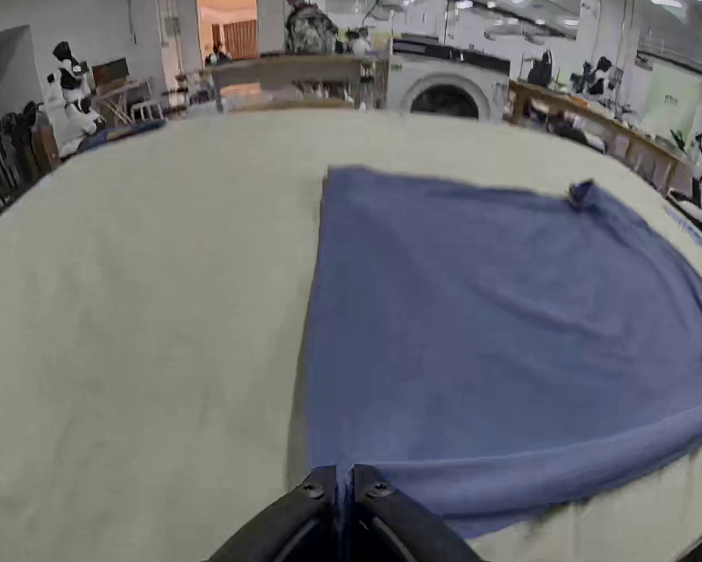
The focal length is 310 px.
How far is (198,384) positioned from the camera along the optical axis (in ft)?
0.606

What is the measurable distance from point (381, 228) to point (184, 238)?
0.211 meters

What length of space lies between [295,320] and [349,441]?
0.103 m

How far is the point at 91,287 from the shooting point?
24.3cm

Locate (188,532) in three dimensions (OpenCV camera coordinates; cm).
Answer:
(-8.8, 13.1, 11.4)

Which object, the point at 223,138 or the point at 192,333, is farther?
the point at 223,138

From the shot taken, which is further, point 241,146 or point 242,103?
point 242,103

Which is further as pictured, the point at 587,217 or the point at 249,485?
the point at 587,217

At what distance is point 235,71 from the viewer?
4.190 ft

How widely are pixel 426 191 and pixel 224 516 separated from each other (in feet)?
1.345

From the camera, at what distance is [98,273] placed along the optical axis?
0.259m

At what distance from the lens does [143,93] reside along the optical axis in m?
4.029

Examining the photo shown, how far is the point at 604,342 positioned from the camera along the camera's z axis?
235mm

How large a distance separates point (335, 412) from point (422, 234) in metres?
0.218

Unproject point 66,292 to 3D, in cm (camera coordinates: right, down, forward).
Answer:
(-29.3, -0.2, 23.6)

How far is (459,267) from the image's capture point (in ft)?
0.967

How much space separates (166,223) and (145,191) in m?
0.140

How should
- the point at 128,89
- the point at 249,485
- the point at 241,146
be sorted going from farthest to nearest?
the point at 128,89 → the point at 241,146 → the point at 249,485

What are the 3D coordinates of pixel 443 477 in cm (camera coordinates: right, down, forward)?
(4.8, 9.7, 13.1)

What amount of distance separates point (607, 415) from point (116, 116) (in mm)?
4925

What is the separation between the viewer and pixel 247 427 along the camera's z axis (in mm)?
166

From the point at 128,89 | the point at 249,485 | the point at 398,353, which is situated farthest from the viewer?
the point at 128,89

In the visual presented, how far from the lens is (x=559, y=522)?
0.124 meters
